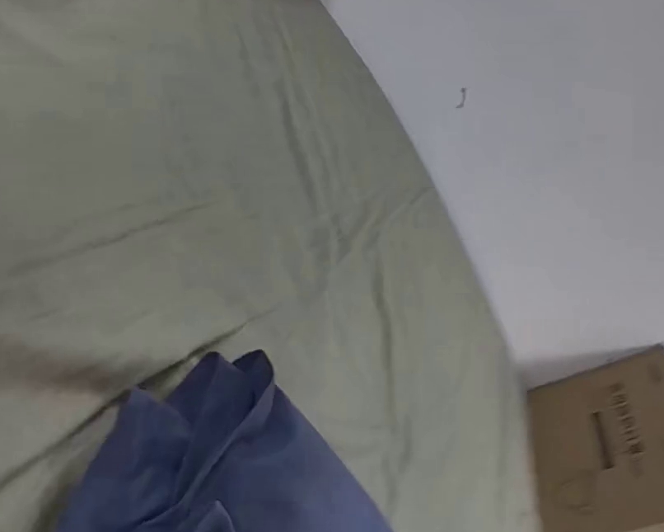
> Give the 3D distance separating the spot at pixel (166, 171) and the spot at pixel (654, 186). Give it in centimetres. No need to be exact.
123 centimetres
> Is the spot at pixel (640, 192) more than 68 centimetres from where the picture was taken? Yes or no?
yes
> Estimate the depth separation of the spot at pixel (554, 151) relative to the spot at pixel (54, 89). Give it in centimetres. No need to be exact.
85 centimetres
> Estimate the camera's range to the spot at pixel (488, 68). Give it in centimetres. No need to be exact.
103 centimetres
> Is it the case that the spot at pixel (654, 186) is closer to the camera than the spot at pixel (166, 171)? Yes or no?
no
> Kindly provide the distance between the spot at pixel (640, 192) and the spot at pixel (54, 89). Give it in centimetres. No need to be exact.
129 centimetres
> What's the z-distance of the spot at pixel (625, 327) from the camera in centimetres? No need to be exact.
125 centimetres
> Kindly provide the distance between the spot at pixel (554, 151) and the spot at pixel (625, 327). Give it in centimetres. No need to be exact.
60 centimetres
